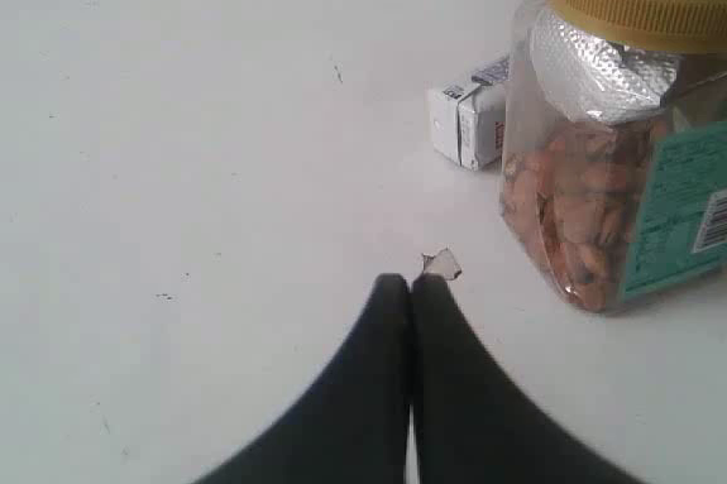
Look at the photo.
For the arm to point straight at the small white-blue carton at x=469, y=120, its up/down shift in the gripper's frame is 0.034 m down.
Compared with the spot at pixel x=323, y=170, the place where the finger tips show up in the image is lower.
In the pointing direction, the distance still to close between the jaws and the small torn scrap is 0.180 m.
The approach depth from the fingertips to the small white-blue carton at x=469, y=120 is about 0.235 m.
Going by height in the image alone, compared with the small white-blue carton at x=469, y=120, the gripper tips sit lower.
